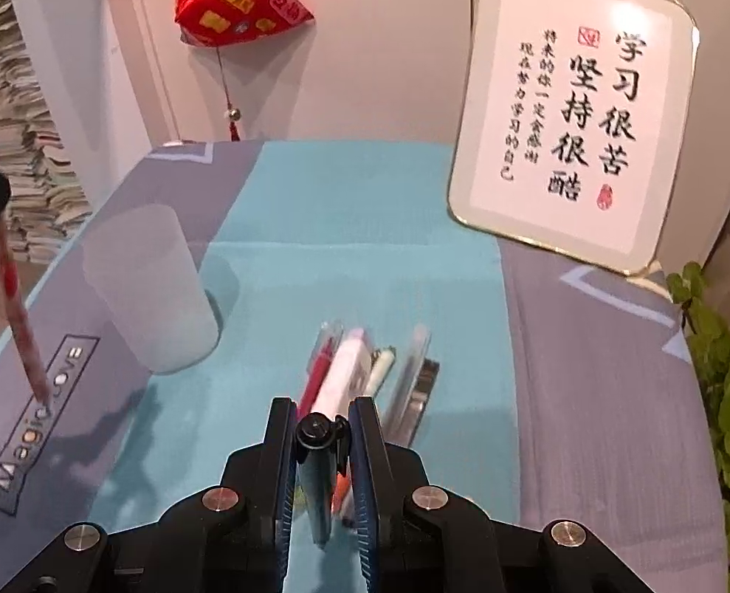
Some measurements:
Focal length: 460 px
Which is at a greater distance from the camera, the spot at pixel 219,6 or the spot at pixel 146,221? spot at pixel 219,6
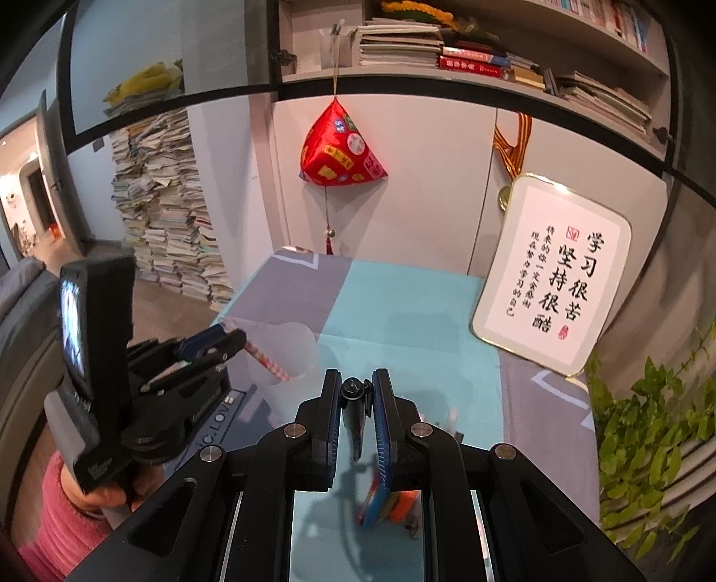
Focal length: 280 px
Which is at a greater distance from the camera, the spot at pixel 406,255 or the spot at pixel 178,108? spot at pixel 406,255
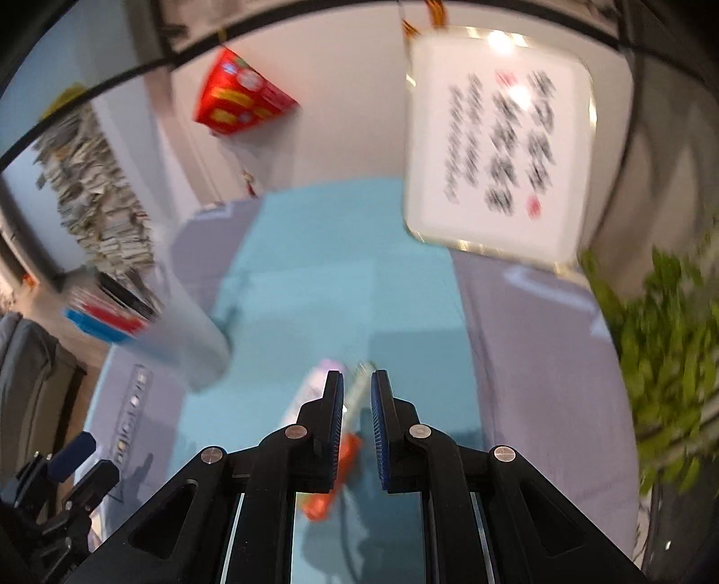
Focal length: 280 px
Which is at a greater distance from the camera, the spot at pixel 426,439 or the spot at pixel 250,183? spot at pixel 250,183
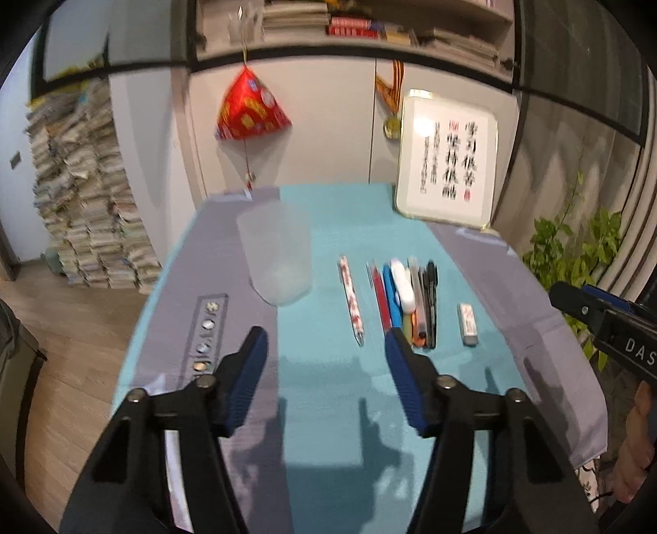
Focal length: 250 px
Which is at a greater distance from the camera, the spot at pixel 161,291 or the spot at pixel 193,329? spot at pixel 161,291
